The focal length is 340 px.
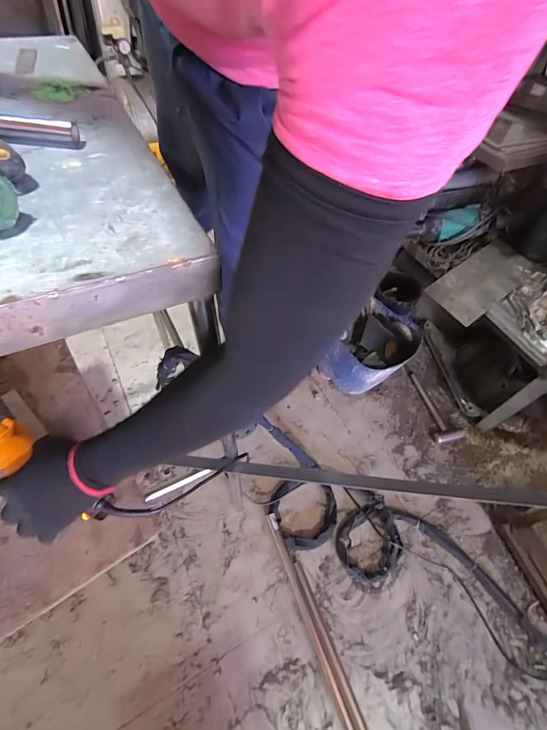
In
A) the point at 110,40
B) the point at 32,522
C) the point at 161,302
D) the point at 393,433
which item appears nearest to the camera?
the point at 161,302

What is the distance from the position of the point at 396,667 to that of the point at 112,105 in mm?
1186

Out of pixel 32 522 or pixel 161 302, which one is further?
pixel 32 522

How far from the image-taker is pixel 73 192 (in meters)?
0.295

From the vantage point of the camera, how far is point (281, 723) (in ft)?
2.406

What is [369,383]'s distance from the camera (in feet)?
3.670

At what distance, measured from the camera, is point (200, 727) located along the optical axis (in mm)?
716

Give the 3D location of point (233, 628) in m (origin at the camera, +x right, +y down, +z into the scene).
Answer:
(-0.095, 0.626, 0.818)

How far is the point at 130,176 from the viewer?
1.034ft

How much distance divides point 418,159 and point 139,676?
104.3 cm

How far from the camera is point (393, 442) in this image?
44.79 inches

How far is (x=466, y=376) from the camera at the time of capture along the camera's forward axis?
1.238 meters

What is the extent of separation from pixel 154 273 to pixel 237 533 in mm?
867

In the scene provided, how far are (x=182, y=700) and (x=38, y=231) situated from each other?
948mm

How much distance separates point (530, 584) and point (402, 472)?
0.405 m

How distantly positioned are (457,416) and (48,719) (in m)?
1.341

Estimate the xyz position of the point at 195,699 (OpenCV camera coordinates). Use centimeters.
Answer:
(-16.7, 72.0, 74.0)

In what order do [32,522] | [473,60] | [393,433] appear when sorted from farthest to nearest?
[393,433]
[32,522]
[473,60]

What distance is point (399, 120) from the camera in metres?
0.139

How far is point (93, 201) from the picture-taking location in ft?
0.952

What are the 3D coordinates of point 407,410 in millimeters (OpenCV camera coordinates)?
(475, 161, 1215)

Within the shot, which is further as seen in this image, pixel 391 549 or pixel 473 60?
pixel 391 549
